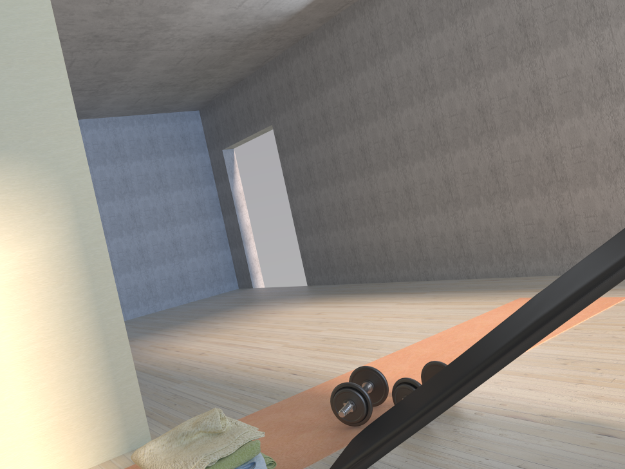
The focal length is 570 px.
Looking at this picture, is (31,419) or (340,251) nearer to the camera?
(31,419)

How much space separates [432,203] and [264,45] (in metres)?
2.61

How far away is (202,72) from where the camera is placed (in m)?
6.71

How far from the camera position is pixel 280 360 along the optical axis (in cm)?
357

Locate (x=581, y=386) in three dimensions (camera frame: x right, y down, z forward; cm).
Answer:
(101, 57, 215)

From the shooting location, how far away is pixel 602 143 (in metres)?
3.88

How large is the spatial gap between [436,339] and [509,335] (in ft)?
6.38

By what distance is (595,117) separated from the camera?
3.89m

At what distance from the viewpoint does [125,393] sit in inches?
99.3

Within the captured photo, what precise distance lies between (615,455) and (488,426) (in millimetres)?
439

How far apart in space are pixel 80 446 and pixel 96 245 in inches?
33.6

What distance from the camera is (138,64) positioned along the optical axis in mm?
5921

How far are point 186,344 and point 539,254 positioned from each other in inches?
117

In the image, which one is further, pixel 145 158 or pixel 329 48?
pixel 145 158

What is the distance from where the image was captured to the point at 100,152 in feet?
25.4

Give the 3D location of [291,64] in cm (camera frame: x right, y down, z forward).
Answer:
(-24, -194, 653)

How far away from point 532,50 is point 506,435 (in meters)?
3.18

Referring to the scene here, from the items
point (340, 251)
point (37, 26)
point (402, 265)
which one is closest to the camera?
point (37, 26)

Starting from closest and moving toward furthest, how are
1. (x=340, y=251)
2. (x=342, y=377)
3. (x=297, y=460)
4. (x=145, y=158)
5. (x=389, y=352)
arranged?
(x=297, y=460) → (x=342, y=377) → (x=389, y=352) → (x=340, y=251) → (x=145, y=158)

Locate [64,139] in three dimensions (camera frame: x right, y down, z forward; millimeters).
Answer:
(-1079, -413, 2480)

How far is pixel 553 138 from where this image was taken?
415 centimetres

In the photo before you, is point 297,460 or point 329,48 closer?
point 297,460

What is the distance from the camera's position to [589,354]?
2.47m
